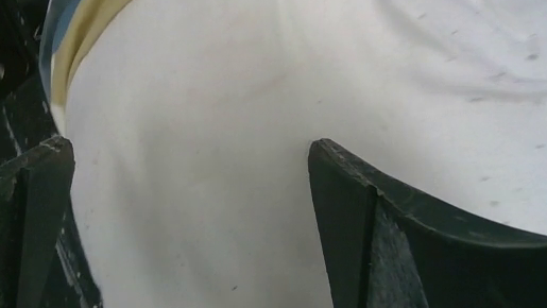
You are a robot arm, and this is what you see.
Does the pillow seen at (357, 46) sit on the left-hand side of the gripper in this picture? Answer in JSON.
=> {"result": false}
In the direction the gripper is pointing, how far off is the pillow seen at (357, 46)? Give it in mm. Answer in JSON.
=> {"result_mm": 27}
